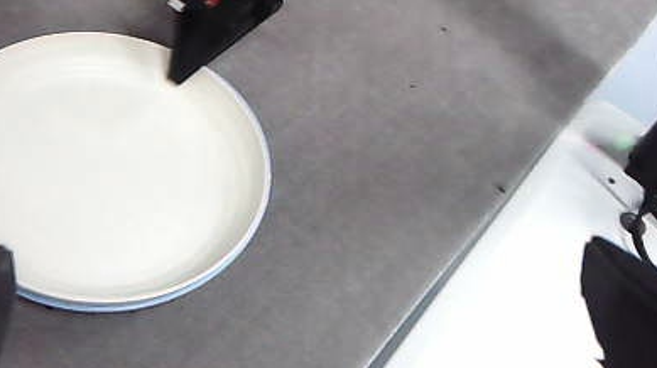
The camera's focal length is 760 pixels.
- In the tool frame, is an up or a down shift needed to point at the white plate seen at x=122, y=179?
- Shift down.
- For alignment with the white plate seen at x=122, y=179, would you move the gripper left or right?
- Confirmed: left.
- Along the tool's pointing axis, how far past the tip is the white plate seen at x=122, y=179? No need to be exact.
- Around 0.34 m to go.
